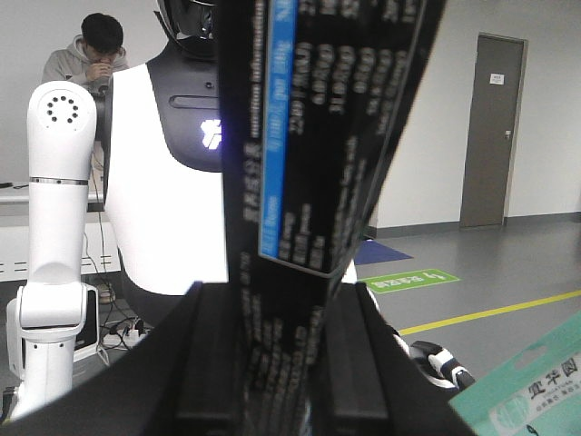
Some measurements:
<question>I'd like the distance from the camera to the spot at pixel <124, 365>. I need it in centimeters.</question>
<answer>About 7.9 cm.</answer>
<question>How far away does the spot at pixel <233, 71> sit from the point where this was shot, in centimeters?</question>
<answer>About 6.1 cm.</answer>
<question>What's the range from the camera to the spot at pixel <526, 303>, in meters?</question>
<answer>About 2.905 m.</answer>
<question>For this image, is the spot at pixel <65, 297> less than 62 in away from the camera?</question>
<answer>Yes.</answer>
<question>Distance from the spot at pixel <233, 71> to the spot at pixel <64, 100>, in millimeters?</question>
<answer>About 678 mm.</answer>
